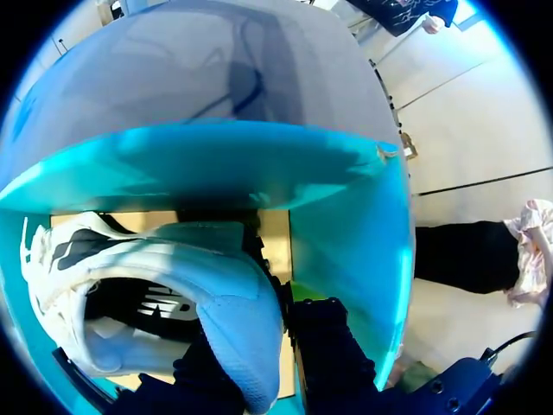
Q1. How far back from the lens is the spot at pixel column 356, row 123? Measure in cm. No need to be exact.
A1. 24

Q2. Estimate the camera's range to the spot at pixel column 229, row 90. Measure in cm. No need to be exact.
A2. 19

Q3. What's the z-distance of the spot at pixel column 351, row 304 from the camera? Measure in cm. No need to be exact.
A3. 9

Q4. Estimate the distance from the camera to the spot at pixel column 297, row 283. Measure in cm. No need to be exact.
A4. 17

Q5. Depth reading at the spot at pixel column 209, row 111? Measure in cm. No need to be exact.
A5. 19

Q6. What is the distance between the camera and the spot at pixel column 289, row 99? Measure in cm. No need to be exact.
A6. 21

